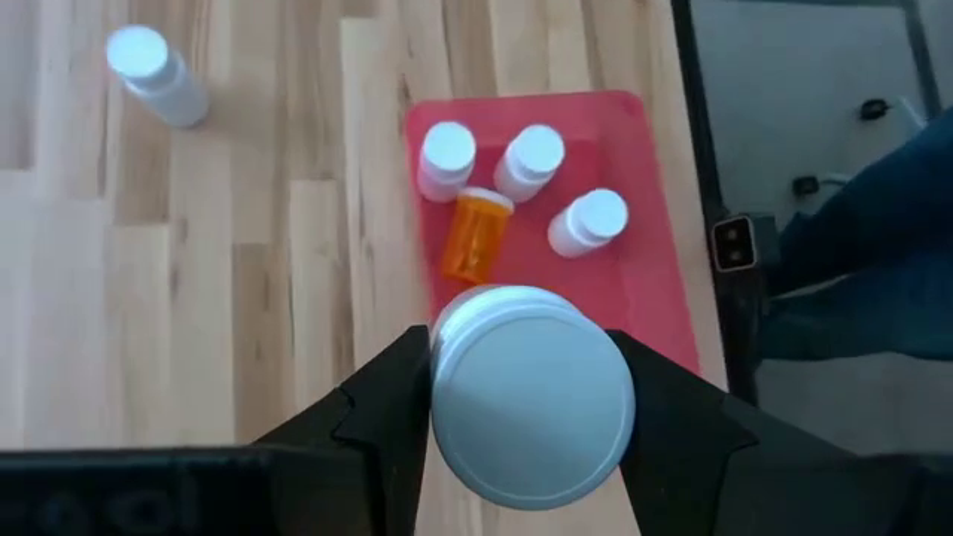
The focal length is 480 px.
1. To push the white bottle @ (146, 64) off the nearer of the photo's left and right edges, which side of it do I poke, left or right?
right
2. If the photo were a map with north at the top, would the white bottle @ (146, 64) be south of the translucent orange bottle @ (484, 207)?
no
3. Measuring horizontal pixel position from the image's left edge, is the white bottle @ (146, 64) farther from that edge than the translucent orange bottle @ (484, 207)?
no
